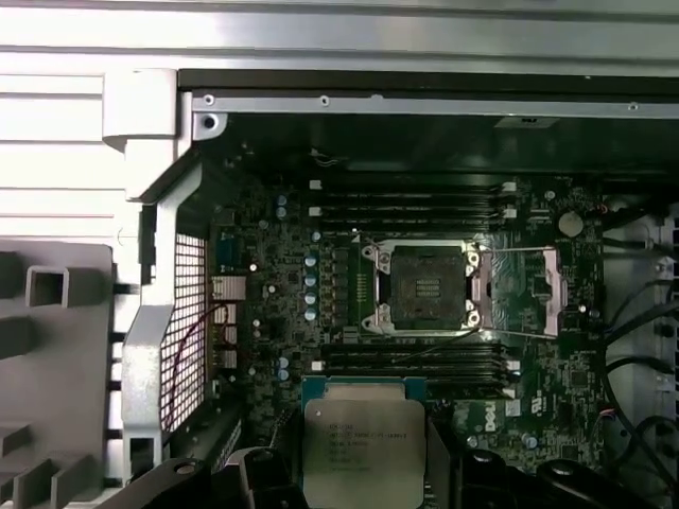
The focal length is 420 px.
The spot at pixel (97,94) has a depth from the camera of 0.347 meters.
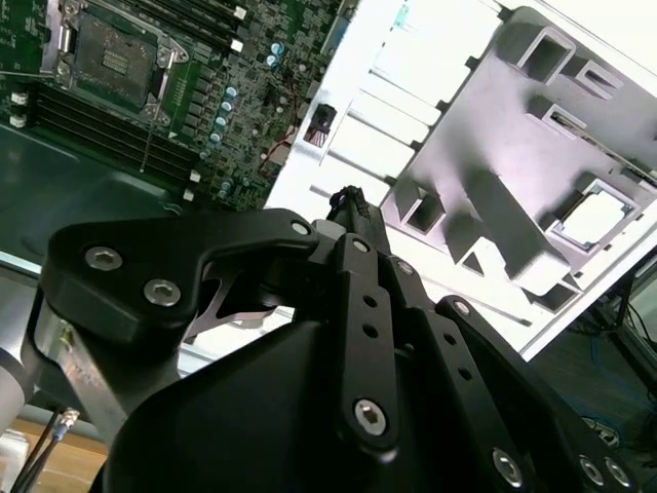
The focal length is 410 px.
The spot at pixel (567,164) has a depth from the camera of 0.363 meters.
